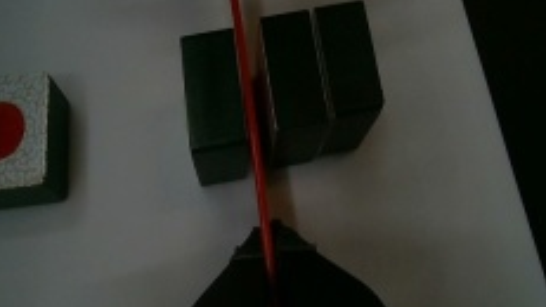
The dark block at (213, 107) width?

1.8 centimetres.

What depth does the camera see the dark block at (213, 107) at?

12.1 centimetres.

